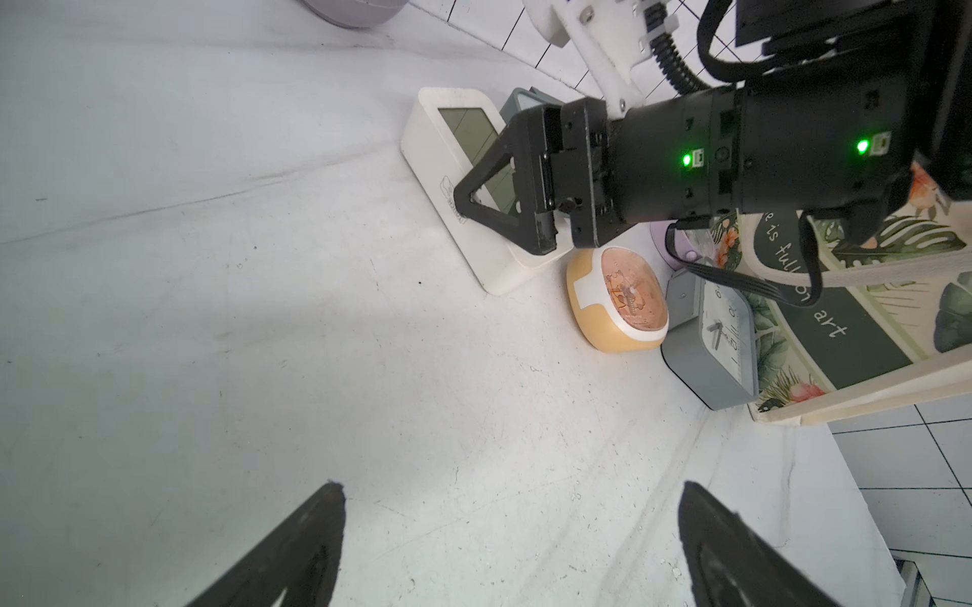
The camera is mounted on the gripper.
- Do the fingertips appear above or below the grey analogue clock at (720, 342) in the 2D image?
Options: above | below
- below
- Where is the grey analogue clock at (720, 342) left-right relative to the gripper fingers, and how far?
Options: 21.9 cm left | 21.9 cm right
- 21.9 cm right
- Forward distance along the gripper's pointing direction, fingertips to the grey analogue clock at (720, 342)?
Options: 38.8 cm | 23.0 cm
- 23.0 cm
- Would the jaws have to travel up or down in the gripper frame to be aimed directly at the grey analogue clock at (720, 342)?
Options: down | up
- down
